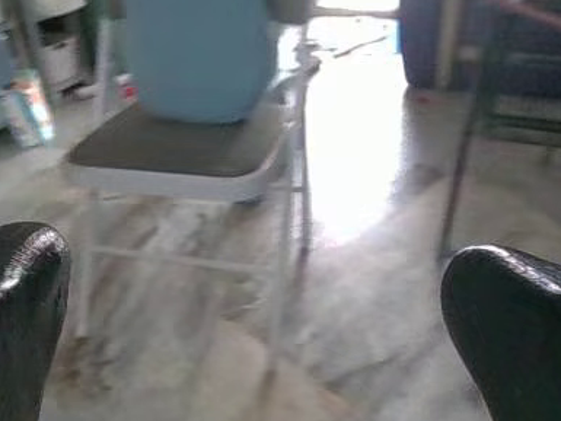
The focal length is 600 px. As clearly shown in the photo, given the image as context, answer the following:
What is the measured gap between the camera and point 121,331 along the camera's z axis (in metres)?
1.18

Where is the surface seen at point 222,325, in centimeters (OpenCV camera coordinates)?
(-11.9, 23.4, 119.8)

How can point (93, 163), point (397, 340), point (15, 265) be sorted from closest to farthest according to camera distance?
point (15, 265)
point (93, 163)
point (397, 340)

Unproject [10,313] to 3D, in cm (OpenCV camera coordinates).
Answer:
(-3.4, 1.3, 7.2)

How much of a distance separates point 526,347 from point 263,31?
1.00 m

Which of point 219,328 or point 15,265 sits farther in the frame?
point 219,328

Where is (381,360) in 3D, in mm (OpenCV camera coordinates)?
(185, 280, 1119)

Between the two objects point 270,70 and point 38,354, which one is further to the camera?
point 270,70

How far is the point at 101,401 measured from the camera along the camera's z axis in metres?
1.03

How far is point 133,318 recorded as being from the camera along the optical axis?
121.3cm

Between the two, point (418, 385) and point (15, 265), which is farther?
point (418, 385)

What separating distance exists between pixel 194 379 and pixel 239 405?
0.10 meters

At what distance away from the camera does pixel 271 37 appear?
104.5 cm

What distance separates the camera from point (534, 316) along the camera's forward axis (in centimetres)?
8.3

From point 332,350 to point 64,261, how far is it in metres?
1.08

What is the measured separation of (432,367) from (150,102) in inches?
27.79

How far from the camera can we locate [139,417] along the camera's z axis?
1.00 m

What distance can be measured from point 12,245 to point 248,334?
3.676 feet

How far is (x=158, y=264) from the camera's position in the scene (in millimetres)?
1369

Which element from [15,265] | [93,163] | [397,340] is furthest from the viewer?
[397,340]

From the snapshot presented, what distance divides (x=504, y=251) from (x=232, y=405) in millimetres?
999

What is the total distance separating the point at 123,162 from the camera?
3.095 feet

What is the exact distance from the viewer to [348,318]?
1.22m
